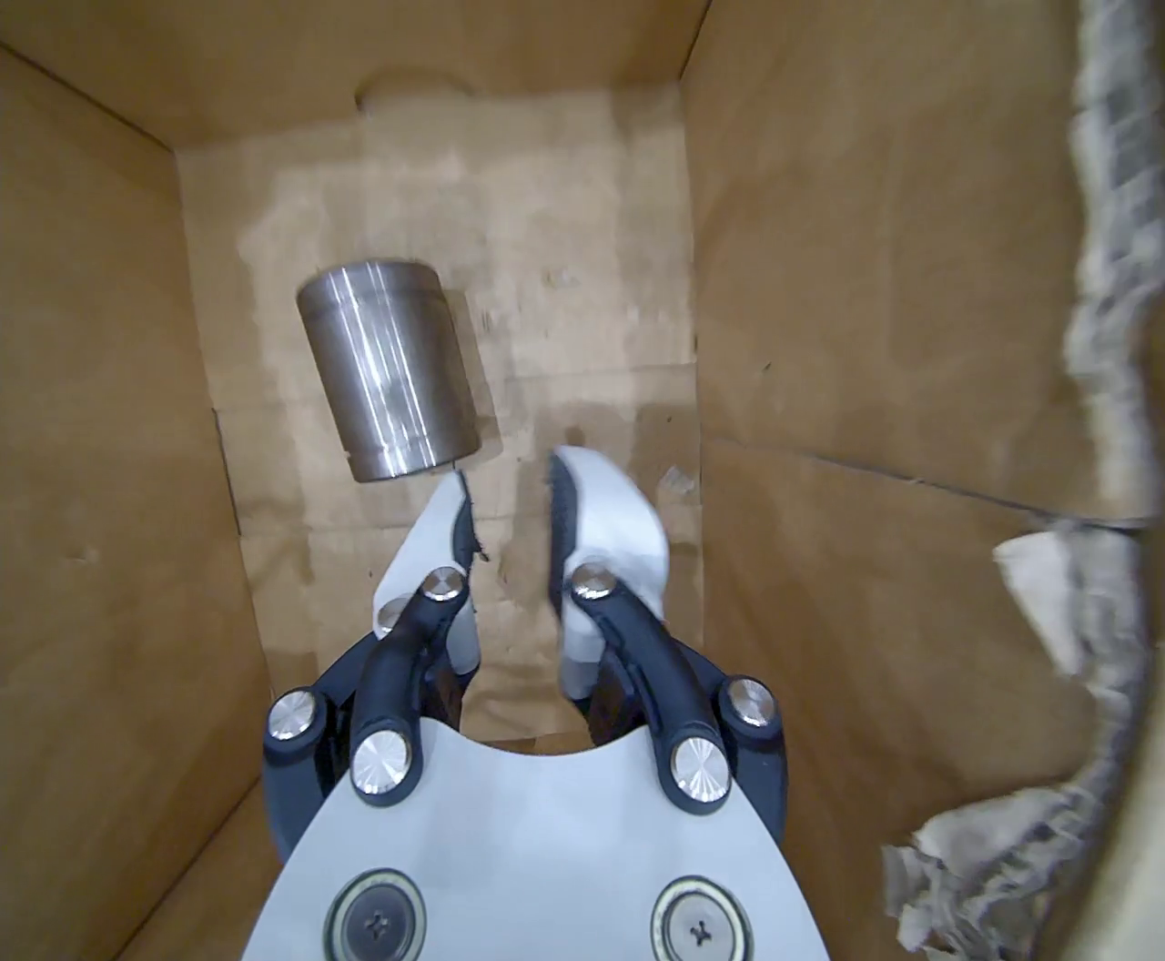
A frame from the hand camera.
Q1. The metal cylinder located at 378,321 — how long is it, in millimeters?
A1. 72 mm.

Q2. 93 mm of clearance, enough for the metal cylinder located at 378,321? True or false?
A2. True.

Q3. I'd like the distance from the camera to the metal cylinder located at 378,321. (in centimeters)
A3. 14.6 cm.

